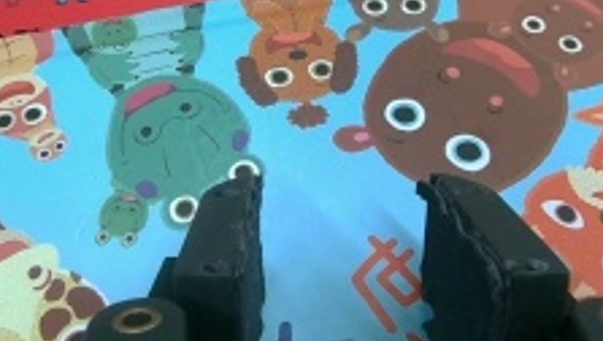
How far is the light blue cover at (333, 312) from pixel (77, 6) (millimeters)? Number only.

114

Find which of pixel (233, 239) and pixel (266, 231) lies farther from the camera.

pixel (266, 231)

camera to the light blue cover at (333, 312) longer than camera to pixel (463, 255)?

Yep.

How much more distant than pixel (228, 280) is pixel (542, 209) (millimeters)? Number only.

52

Is the gap between the camera and pixel (77, 6) smaller than 230 mm?

Yep.

I need to know: is pixel (147, 125) over 60 mm from the camera?

Yep.

